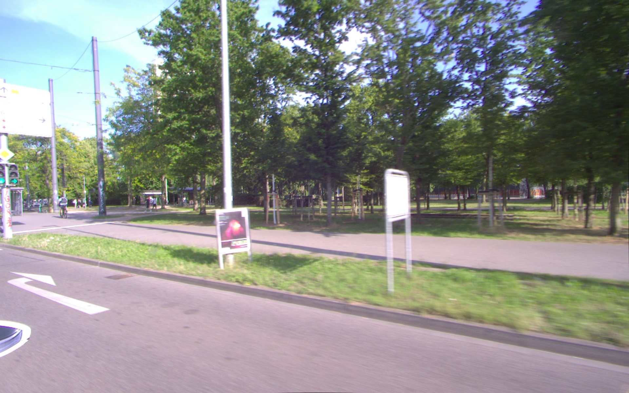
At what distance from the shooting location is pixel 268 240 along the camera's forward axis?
9854mm

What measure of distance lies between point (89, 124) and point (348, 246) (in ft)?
86.0

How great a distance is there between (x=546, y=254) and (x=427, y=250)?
2.34m

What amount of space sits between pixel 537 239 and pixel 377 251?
14.7ft

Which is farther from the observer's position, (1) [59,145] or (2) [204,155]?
(1) [59,145]

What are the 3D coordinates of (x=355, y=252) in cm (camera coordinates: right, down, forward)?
(95, 114, 759)

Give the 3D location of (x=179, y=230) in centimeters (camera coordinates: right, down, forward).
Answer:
(-567, 113, 1342)

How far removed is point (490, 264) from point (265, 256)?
180 inches

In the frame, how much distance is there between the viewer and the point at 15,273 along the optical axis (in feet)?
23.5

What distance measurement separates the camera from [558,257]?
6.41 meters

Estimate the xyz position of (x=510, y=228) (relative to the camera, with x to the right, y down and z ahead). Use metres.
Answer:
(7.10, 0.89, 11.68)

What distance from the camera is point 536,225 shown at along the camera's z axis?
12997 millimetres

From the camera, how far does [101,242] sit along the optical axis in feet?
35.3

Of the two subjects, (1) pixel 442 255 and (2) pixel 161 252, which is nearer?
(1) pixel 442 255

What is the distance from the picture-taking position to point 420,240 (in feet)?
28.8

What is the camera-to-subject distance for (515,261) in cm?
621

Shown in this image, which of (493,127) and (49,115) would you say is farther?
(49,115)

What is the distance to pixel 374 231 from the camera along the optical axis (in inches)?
443

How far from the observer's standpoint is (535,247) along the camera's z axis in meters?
7.52

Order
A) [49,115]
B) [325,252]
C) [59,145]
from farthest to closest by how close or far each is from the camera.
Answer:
[59,145] → [49,115] → [325,252]

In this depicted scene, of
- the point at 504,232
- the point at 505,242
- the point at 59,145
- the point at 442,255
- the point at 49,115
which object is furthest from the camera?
the point at 59,145

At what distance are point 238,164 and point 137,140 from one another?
36.4 feet

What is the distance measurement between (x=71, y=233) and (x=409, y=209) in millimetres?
14780
